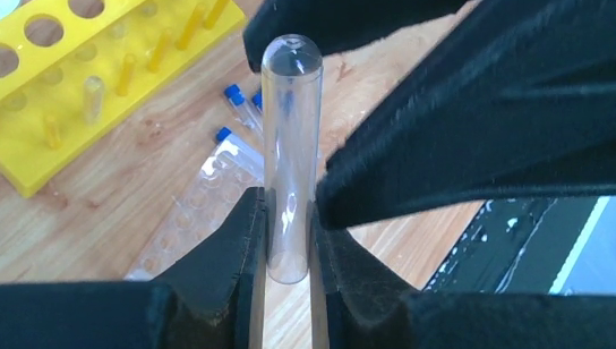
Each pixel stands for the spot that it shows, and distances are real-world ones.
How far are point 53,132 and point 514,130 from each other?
33.2 centimetres

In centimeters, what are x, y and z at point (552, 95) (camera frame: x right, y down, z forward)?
(3.8, -1.2, 7.6)

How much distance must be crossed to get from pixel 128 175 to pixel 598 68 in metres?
0.356

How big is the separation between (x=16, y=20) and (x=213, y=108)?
0.557 feet

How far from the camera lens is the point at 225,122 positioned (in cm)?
41.9

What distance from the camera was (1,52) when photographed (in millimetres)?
287

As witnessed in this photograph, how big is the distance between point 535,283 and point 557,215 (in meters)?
0.087

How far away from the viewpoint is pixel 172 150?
395 mm

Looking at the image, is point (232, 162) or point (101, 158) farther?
point (232, 162)

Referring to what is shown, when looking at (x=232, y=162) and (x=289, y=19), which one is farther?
(x=232, y=162)

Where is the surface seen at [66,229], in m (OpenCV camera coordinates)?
(-0.177, 0.040, 0.353)

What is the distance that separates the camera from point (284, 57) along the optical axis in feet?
0.302

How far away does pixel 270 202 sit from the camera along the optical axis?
119mm

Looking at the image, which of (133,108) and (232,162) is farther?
(232,162)

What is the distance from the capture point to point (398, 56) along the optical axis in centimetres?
51.2

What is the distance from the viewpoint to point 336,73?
47.5 centimetres

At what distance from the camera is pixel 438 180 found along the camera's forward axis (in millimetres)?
84
